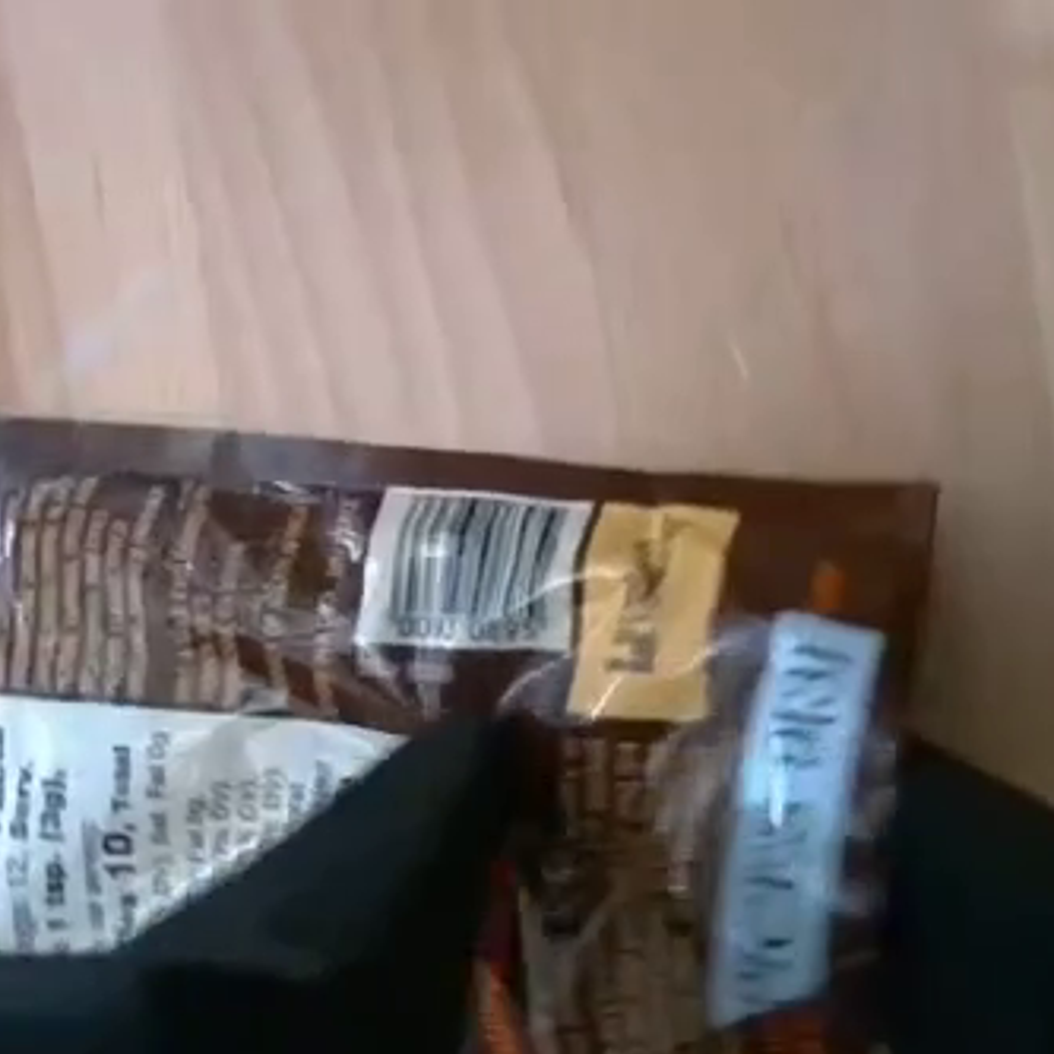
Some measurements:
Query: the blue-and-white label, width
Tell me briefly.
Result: Something like 1.1 cm.
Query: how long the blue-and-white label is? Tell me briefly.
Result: Best guess, 3.5 cm.
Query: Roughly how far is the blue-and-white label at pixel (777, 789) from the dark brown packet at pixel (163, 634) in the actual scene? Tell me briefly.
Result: They're about 6.4 cm apart.
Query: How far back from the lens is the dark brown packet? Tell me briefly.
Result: Maybe 10.7 cm.
